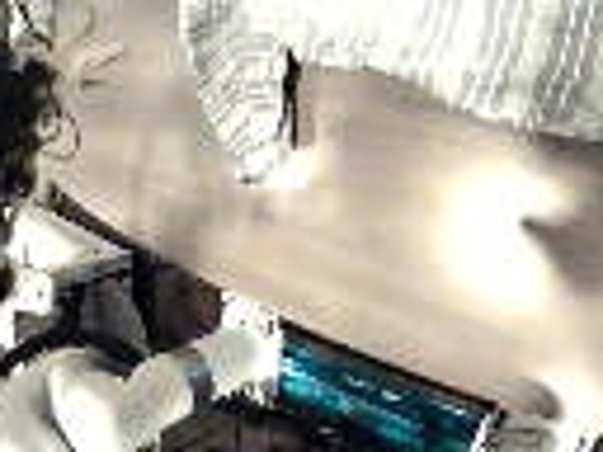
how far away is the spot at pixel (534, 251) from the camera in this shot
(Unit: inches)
About 10.2in
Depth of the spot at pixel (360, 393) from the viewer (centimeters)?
About 46.8cm
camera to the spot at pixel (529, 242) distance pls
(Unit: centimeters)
About 26.3cm
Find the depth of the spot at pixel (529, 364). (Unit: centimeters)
About 26.2cm
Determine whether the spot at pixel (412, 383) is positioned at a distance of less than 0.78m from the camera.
Yes
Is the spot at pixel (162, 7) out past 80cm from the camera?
No
